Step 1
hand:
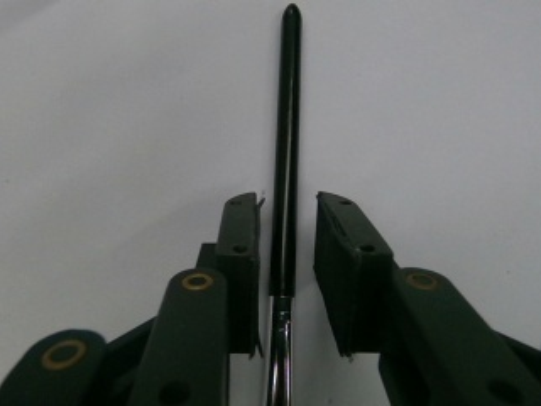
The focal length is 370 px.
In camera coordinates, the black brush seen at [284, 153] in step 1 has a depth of 12.0 centimetres.
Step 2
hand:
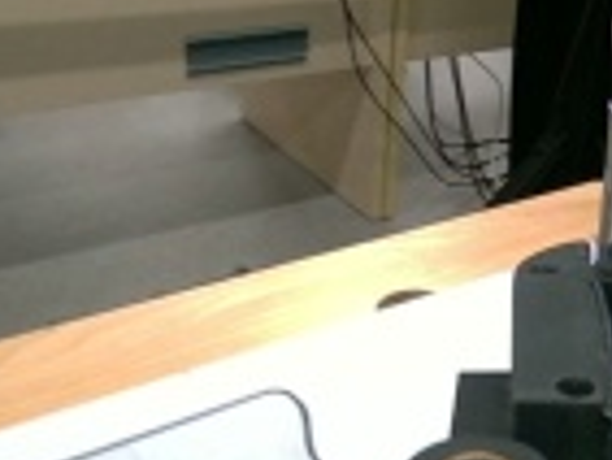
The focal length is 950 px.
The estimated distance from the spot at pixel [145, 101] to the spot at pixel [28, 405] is 193.4 centimetres.
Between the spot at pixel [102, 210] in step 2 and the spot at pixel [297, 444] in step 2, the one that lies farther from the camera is the spot at pixel [102, 210] in step 2.
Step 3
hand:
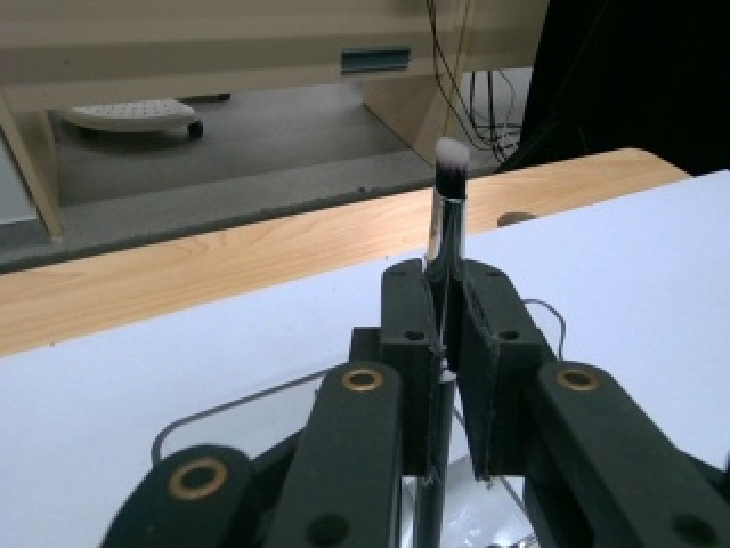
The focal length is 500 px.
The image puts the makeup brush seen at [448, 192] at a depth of 9.3 centimetres.
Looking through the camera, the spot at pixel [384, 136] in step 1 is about 12.6 centimetres away.
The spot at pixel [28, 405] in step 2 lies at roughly 48.6 centimetres from the camera.
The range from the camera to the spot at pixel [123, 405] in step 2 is 45.4 centimetres.
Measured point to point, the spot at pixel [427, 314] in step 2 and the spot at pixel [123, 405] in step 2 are 16.4 centimetres apart.
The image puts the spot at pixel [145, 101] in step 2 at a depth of 236.9 centimetres.
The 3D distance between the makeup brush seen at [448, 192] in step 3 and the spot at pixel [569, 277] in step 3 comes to 27.9 centimetres.
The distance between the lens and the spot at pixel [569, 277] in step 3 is 34.1 centimetres.
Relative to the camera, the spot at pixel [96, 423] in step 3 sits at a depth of 23.8 centimetres.
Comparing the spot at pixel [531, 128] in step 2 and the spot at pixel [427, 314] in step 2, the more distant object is the spot at pixel [531, 128] in step 2.
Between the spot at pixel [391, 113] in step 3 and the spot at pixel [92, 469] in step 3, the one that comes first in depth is the spot at pixel [92, 469] in step 3.
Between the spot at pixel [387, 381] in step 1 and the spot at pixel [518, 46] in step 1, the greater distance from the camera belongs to the spot at pixel [518, 46] in step 1.
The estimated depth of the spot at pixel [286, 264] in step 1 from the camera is 10.3 centimetres.
